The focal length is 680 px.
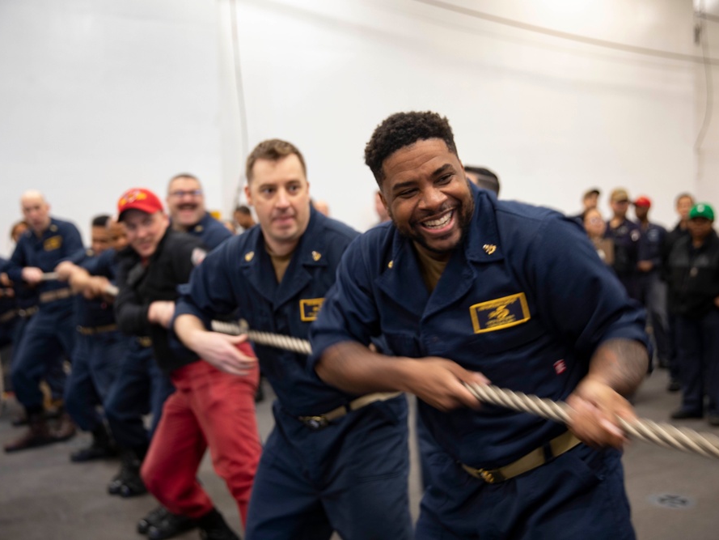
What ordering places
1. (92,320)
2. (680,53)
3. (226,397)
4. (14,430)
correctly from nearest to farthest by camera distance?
1. (226,397)
2. (92,320)
3. (14,430)
4. (680,53)

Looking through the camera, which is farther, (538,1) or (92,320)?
(538,1)

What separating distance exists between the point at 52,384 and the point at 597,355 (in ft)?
20.3

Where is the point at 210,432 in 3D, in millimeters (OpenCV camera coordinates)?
(-632, 691, 2912)

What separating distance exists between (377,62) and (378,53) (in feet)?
0.42

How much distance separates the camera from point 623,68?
9708mm

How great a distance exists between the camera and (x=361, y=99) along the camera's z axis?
23.6 ft

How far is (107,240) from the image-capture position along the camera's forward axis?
572 cm

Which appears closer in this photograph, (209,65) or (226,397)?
(226,397)

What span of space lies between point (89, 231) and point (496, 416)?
22.9 feet

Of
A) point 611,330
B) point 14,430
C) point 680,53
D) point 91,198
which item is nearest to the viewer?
point 611,330

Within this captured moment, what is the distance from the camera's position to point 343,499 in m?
2.17

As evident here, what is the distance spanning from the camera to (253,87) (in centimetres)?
749

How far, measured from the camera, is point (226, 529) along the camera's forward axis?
3367 mm

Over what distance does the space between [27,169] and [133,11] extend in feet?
6.87

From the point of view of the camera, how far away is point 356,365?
66.3 inches

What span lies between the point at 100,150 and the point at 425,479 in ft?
19.3

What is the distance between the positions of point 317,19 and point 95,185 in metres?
3.06

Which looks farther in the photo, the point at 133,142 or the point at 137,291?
the point at 133,142

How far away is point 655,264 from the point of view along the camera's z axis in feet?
23.1

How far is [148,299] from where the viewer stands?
3.26m

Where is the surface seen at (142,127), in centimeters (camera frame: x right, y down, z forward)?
(-245, -161, 775)

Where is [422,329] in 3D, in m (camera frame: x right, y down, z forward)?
(0.15, 0.14, 1.63)
